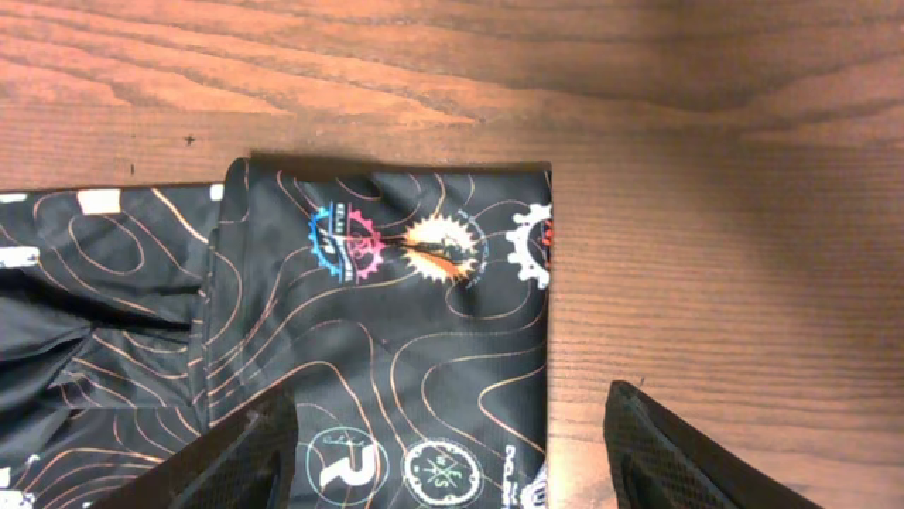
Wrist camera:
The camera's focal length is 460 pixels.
Operator: Which side of the fingers is the white strip at (99, 200) on, and how far over (metres)?
Robot: 0.204 left
